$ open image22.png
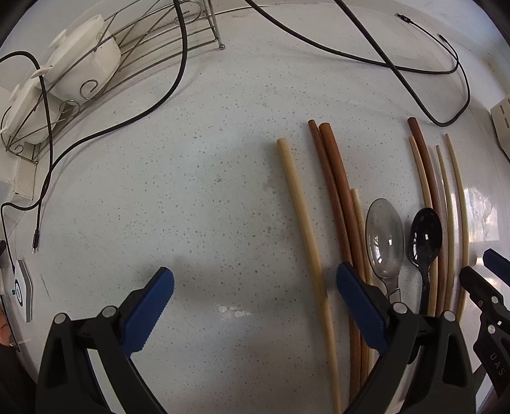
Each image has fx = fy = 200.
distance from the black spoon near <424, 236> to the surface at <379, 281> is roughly 0.044 m
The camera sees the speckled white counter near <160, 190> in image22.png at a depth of 0.131 m.
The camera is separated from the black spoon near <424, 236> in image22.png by 0.098 m.
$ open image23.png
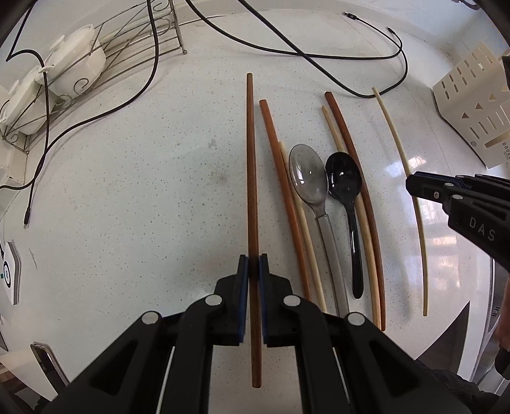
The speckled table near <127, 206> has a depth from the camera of 0.156 m.
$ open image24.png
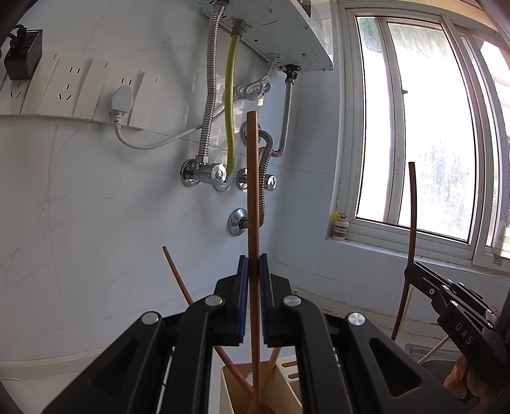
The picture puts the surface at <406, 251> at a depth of 0.469 m.
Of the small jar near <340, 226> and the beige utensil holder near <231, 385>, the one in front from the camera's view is the beige utensil holder.
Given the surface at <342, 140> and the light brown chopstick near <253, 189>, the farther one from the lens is the surface at <342, 140>.
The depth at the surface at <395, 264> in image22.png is 0.101 m.
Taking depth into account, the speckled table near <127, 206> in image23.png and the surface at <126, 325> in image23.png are 0.111 m apart.
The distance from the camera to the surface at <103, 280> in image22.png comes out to 0.124 m.
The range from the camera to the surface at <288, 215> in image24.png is 0.637 m.
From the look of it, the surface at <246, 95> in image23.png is 0.177 m from the camera.
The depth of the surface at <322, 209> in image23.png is 0.157 m.
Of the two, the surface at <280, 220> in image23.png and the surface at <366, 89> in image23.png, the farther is the surface at <366, 89> in image23.png.
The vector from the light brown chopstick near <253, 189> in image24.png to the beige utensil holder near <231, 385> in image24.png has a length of 0.185 m.
